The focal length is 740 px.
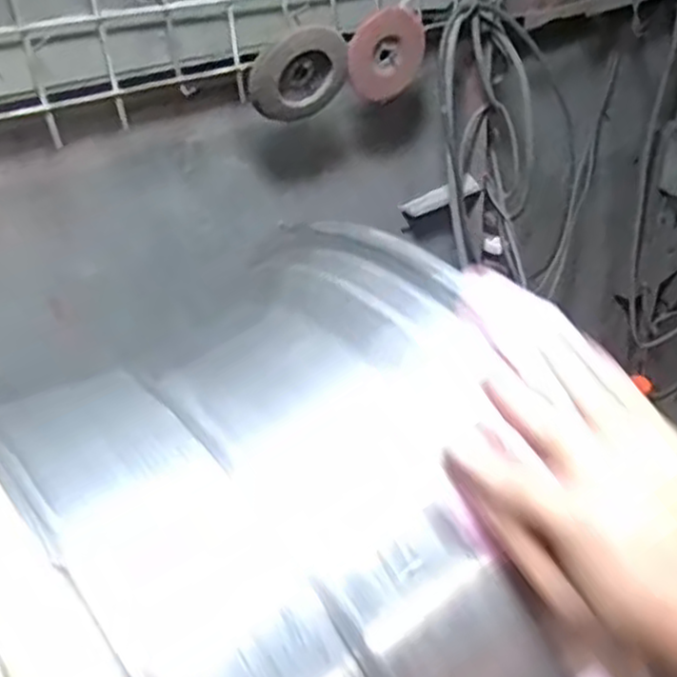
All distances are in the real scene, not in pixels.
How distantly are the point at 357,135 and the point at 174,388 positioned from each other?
51.1cm

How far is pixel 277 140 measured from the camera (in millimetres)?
755

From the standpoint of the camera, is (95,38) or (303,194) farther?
(303,194)

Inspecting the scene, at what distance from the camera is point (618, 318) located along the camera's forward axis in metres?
1.402

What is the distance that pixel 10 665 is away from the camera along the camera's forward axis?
0.766 feet

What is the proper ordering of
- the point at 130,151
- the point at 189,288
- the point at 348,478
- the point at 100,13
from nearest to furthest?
1. the point at 348,478
2. the point at 100,13
3. the point at 130,151
4. the point at 189,288

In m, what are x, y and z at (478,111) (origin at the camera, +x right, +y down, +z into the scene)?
(0.167, -0.267, 0.863)

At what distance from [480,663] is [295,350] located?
0.551 ft

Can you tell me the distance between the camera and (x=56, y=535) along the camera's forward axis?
0.897ft

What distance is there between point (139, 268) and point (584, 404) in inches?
20.87

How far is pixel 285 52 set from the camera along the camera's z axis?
0.633m

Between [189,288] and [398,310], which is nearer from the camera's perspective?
[398,310]

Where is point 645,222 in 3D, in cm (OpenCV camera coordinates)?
(56.0, -21.3, 128.5)

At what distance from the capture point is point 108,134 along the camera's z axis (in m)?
0.643

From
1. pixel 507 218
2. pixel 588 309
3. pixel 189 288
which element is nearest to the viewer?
pixel 189 288

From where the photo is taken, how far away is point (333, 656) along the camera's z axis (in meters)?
0.271

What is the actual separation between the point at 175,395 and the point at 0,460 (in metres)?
0.083

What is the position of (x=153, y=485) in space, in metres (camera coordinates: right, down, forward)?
(-0.068, 0.056, 0.300)

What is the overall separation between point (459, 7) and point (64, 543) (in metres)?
0.662

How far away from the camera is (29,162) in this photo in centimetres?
62.8

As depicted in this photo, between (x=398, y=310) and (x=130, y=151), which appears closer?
(x=398, y=310)

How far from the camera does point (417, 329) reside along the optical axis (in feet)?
1.176

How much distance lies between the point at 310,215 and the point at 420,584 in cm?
57.0
